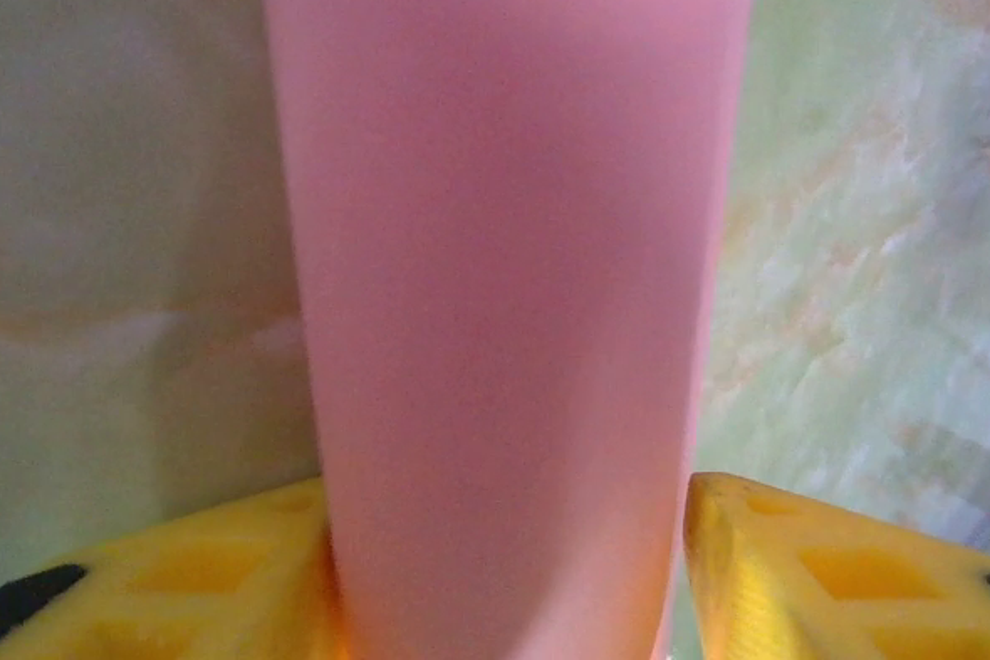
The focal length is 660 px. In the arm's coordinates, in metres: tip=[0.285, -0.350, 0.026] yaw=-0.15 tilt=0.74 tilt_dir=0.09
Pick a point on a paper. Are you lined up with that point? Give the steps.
Paper: at (507, 190)
Where the gripper would land if lowered vertically: (529, 462)
Offset right in the picture: about -0.014 m
Offset up in the picture: about 0.044 m
Picture right, in the arm's axes = (cos(yaw), sin(yaw)) = (cos(-0.15), sin(-0.15)) = (0.989, -0.149)
Picture up, in the arm's axes = (-sin(yaw), cos(yaw)) = (0.149, 0.989)
Move = offset right * picture right + offset up * picture up = -0.014 * (0.989, -0.149) + 0.044 * (0.149, 0.989) = (-0.007, 0.046) m
Target = tip + move = (0.285, -0.350) + (-0.007, 0.046) = (0.278, -0.304) m
Length of the move = sqrt((-0.007)^2 + 0.046^2) = 0.047 m
Lined up (within 0.02 m)? 0.047 >= 0.02, so no
